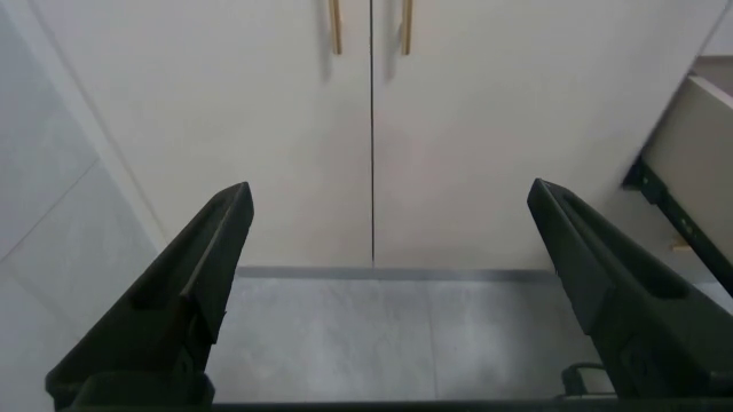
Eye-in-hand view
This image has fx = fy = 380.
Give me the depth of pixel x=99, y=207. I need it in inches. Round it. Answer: 24 in
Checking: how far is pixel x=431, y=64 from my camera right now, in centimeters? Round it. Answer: 49 cm
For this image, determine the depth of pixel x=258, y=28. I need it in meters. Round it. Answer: 0.46 m
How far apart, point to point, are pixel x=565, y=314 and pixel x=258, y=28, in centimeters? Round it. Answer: 83 cm
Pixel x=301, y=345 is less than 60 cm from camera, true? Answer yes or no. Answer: No
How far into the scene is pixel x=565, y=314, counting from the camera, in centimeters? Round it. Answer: 83 cm
